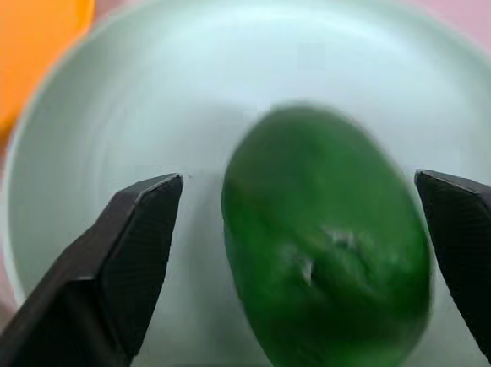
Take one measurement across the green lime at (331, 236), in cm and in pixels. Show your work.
True size ≈ 5.3 cm
Opposite edges: (224, 236), (426, 236)
Apparent size = 426 - 224 = 202 px
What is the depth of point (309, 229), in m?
0.073
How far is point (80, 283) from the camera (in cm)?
5.6
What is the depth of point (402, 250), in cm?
7.5
